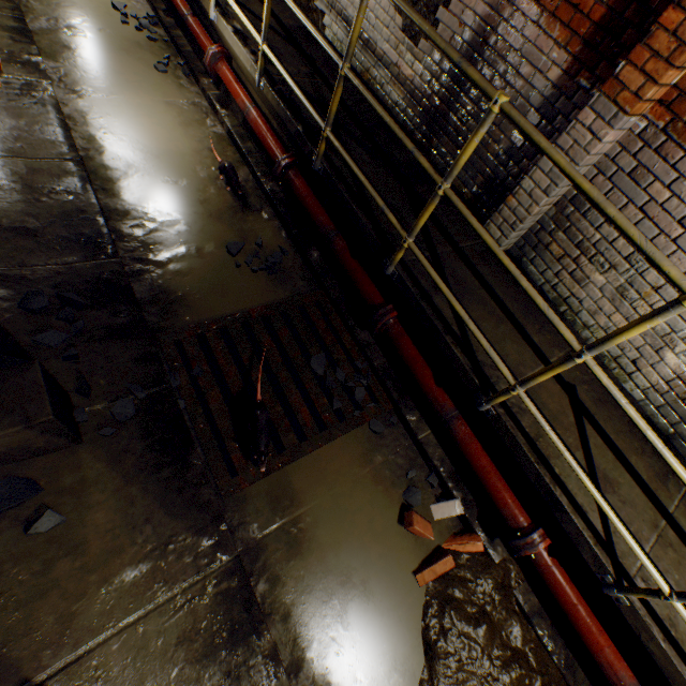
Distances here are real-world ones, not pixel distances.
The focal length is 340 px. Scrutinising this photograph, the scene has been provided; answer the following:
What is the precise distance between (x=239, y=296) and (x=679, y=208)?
3.42m

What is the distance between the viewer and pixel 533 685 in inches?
93.5

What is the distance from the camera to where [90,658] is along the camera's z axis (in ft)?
5.57

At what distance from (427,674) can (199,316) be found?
315 cm

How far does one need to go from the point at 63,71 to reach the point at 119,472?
15.5ft

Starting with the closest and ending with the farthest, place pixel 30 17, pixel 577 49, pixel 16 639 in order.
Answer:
pixel 16 639, pixel 577 49, pixel 30 17

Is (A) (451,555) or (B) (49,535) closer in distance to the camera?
(B) (49,535)

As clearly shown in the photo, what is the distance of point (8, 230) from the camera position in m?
2.65

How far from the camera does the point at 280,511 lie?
2500 millimetres

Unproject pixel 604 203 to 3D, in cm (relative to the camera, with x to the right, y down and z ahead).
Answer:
(114, -61, 149)

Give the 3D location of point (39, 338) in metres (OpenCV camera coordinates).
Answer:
(-2.04, -0.03, 2.31)

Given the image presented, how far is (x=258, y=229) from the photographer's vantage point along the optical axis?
3.77 metres

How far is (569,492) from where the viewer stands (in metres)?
2.20

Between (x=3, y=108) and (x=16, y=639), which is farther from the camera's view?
(x=3, y=108)

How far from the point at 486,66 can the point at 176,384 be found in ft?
12.3

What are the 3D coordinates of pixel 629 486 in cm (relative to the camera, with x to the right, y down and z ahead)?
(200, 100, 240)

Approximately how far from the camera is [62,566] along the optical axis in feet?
5.97

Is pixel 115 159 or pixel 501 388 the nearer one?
pixel 501 388

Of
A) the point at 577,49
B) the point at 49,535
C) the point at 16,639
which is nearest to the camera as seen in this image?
the point at 16,639

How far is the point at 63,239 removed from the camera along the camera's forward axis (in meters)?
2.82

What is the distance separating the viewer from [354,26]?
2281 millimetres

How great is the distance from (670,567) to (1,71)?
7.06m

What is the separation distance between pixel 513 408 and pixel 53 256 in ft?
12.1
